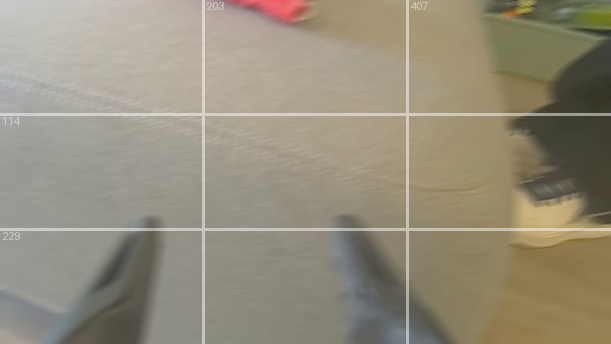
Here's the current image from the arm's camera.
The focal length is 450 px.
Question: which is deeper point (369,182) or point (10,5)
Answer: point (10,5)

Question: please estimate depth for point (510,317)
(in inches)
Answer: 26.2

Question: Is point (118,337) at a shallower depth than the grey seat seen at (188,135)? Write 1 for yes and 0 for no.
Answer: 1

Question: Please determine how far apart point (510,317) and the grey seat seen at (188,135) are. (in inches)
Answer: 22.7

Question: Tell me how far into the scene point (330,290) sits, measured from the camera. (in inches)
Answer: 11.4

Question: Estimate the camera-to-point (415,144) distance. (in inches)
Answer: 11.5

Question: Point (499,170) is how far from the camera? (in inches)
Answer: 12.5

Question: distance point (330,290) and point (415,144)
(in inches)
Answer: 4.2

